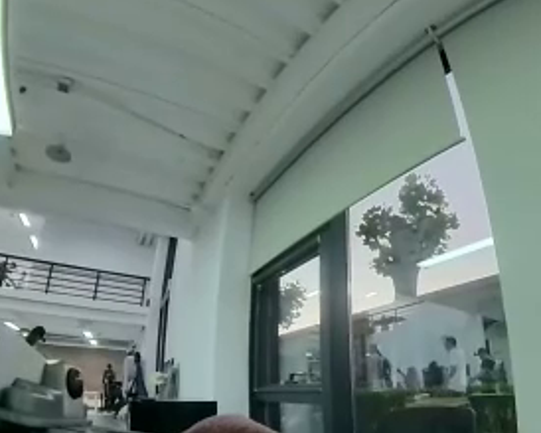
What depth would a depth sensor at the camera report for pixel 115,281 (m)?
7.10
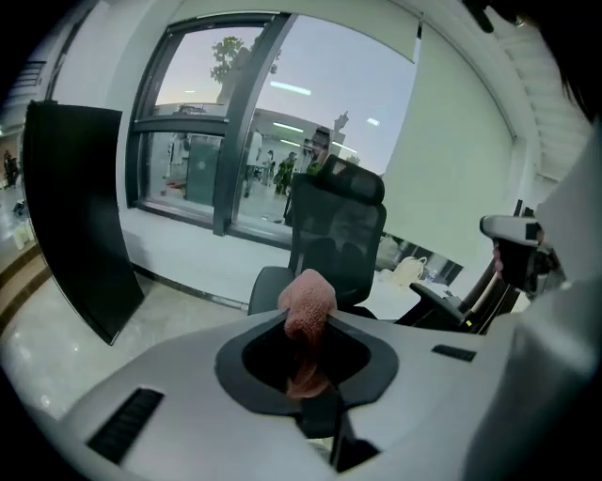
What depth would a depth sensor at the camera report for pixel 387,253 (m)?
1.31
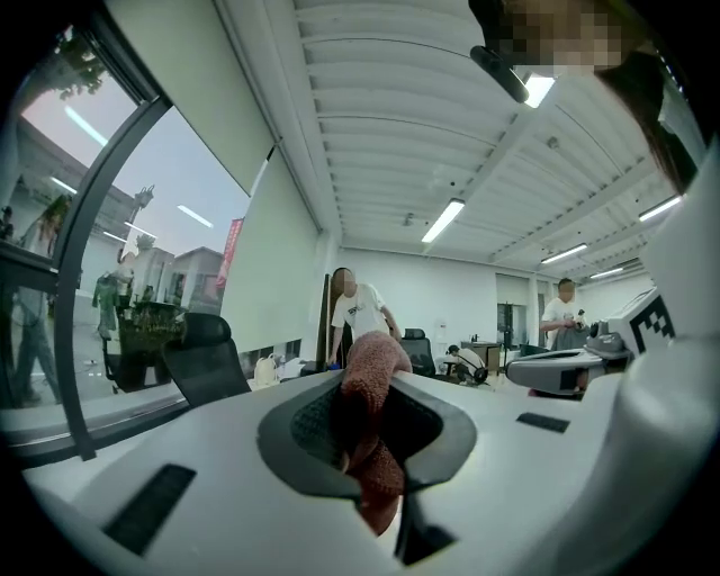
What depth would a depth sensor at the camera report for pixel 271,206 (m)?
1.42
